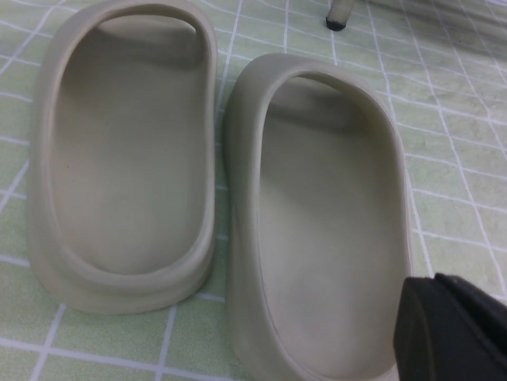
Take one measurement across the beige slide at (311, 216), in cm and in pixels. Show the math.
Physical size ≈ 9.1 cm
Edge pixels: (230, 217), (407, 216)
Size in pixels = √((407 - 230)² + (217 - 216)²) = 177 px
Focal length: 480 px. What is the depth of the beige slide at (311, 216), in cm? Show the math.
Distance = focal length × physical size / size in pixels = 480 × 9.1 / 177 = 24.7 cm
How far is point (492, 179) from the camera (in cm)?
36.4
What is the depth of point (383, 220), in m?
0.254
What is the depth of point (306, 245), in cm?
24.7
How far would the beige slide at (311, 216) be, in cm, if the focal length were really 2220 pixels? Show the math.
Distance = focal length × physical size / size in pixels = 2220 × 9.1 / 177 = 114.1 cm
